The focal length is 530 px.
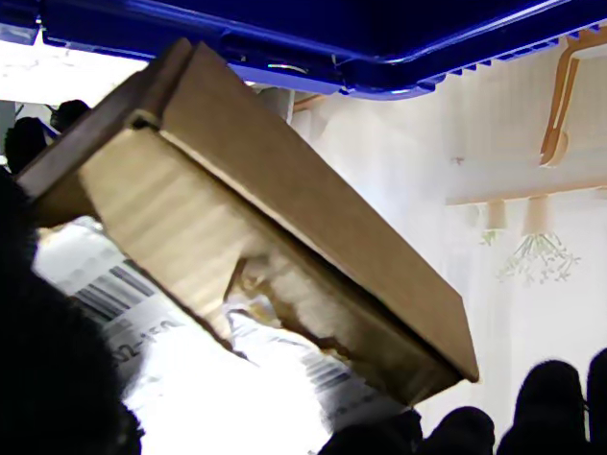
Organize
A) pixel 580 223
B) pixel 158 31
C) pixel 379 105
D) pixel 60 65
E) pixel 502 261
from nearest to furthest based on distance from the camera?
1. pixel 158 31
2. pixel 580 223
3. pixel 502 261
4. pixel 60 65
5. pixel 379 105

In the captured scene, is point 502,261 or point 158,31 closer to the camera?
point 158,31

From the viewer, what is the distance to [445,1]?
25.0 centimetres

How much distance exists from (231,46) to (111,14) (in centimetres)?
5.1

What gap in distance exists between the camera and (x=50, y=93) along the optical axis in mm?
831

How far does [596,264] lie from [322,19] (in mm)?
448

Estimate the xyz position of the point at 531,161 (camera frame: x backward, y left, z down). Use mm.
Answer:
(-635, -292, -84)

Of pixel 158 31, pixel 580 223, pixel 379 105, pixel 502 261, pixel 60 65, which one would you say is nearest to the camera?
pixel 158 31

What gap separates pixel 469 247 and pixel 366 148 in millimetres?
213

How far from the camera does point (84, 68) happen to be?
28.01 inches

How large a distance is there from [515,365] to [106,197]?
0.584 meters

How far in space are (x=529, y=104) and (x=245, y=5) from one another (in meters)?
0.525

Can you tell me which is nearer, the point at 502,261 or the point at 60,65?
the point at 502,261

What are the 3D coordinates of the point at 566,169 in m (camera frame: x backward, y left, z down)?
(-0.598, -0.321, -0.071)

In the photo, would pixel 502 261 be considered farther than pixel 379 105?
No

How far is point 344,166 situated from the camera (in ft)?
2.573

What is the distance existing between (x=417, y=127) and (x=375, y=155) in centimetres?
7.5

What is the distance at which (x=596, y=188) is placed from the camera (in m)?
0.562

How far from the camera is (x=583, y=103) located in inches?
23.60

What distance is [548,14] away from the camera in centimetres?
21.2

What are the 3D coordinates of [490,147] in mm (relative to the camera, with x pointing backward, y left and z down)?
(-678, -253, -108)

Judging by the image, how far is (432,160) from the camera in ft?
2.399

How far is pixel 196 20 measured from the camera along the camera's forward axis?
229 mm
